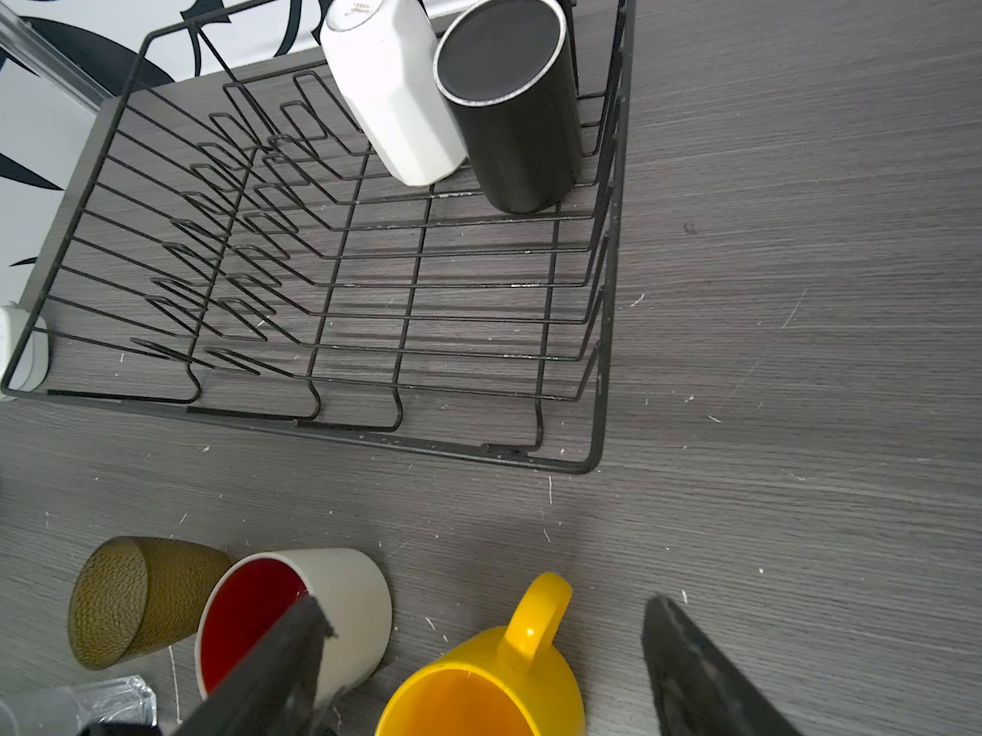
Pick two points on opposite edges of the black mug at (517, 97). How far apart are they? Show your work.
True span ≈ 7.7 cm
Opposite edges: (449, 106), (576, 91)
Span in the image = sqrt((576 - 449)^2 + (106 - 91)^2) = 128 px
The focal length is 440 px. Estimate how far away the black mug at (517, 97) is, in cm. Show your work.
Depth = focal length * true span / span in the image = 440 * 7.7 / 128 = 26.5 cm
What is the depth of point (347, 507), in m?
0.339
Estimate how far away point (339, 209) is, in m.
0.431
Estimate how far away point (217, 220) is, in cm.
49.6
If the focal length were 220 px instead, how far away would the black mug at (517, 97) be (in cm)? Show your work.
Depth = focal length * true span / span in the image = 220 * 7.7 / 128 = 13.2 cm
